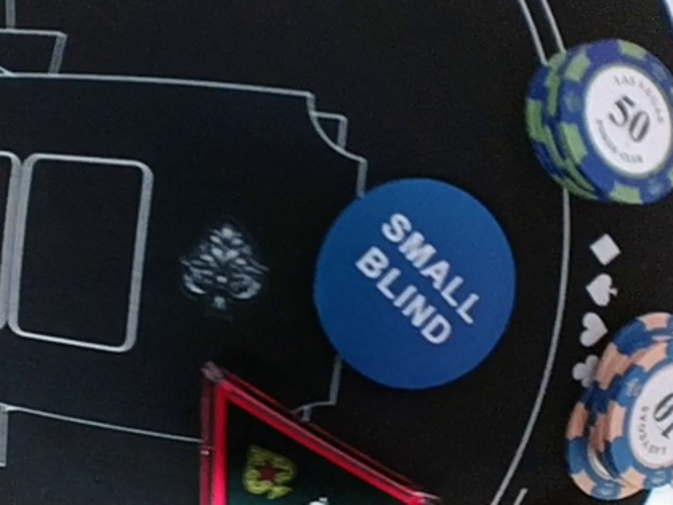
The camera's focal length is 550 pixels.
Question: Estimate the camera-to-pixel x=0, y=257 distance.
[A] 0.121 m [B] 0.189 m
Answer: [A] 0.121 m

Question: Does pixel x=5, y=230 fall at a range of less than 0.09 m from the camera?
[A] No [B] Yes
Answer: [A] No

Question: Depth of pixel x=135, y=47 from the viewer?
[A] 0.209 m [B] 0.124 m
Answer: [B] 0.124 m

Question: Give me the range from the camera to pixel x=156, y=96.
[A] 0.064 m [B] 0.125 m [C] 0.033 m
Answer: [B] 0.125 m

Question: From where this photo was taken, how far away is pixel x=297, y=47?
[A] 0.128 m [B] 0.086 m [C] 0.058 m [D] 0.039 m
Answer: [A] 0.128 m

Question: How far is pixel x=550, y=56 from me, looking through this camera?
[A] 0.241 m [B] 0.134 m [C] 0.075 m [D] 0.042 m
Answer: [B] 0.134 m

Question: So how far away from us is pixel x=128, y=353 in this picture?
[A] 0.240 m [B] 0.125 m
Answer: [B] 0.125 m

